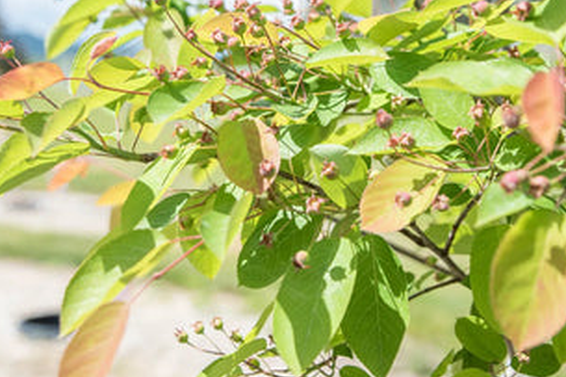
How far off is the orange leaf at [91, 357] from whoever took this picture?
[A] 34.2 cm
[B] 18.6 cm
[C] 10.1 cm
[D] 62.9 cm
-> [A] 34.2 cm
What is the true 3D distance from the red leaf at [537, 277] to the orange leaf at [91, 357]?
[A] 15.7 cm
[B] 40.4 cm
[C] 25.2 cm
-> [A] 15.7 cm
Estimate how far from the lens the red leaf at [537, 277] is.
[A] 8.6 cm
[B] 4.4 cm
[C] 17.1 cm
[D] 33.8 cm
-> [D] 33.8 cm
